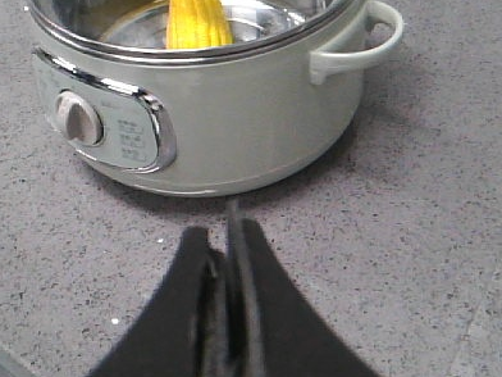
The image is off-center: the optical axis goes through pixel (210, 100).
(1) Using the camera axes x right, y up, z backward, what are the x, y, z coordinates of the knob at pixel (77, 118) in m?
Solution: (-0.086, -0.012, -0.404)
(2) Estimate the offset from the camera to the corn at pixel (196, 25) in m, expressed along x right, y up, z backward.
Solution: (-0.011, 0.055, -0.459)
